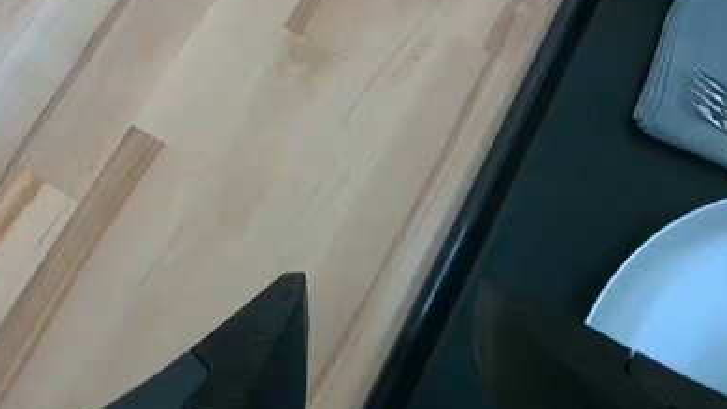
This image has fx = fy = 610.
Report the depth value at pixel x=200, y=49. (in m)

0.356

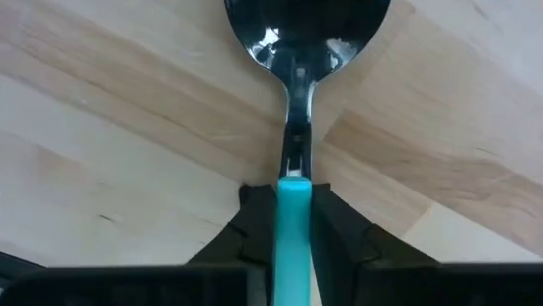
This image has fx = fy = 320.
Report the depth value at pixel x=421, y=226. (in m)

0.111

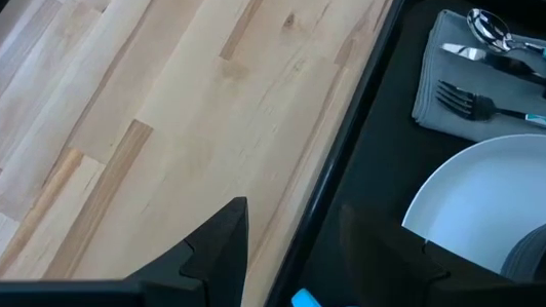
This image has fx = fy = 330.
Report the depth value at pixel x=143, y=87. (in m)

0.333

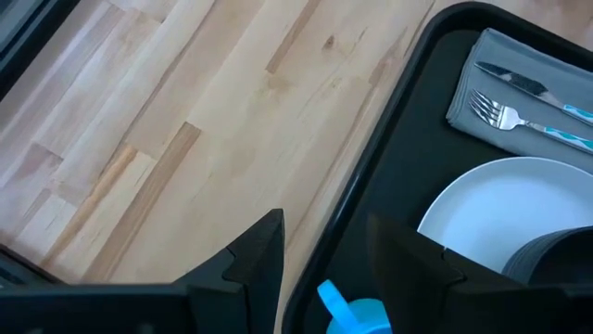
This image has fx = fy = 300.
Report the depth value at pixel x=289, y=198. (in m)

0.323

